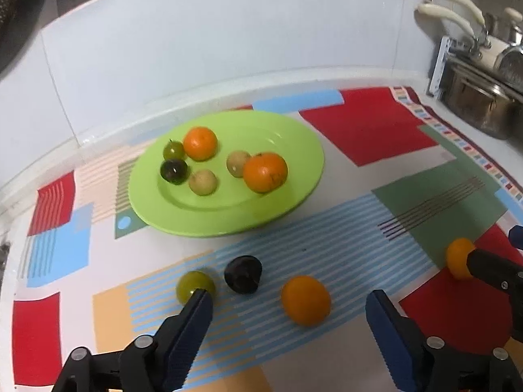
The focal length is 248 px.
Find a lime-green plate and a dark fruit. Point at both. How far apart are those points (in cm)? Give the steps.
Lime-green plate: at (291, 204), depth ≈ 20.9 cm
Dark fruit: at (243, 273), depth ≈ 16.6 cm
Gap in the image plane ≈ 6.1 cm
Depth gap = 20.9 − 16.6 = 4.3 cm
Total distance = √(gap in the image plane² + depth gap²) = √(6.1² + 4.3²) = 7.5 cm
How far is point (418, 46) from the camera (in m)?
0.376
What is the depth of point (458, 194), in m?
0.250
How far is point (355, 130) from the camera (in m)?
0.327
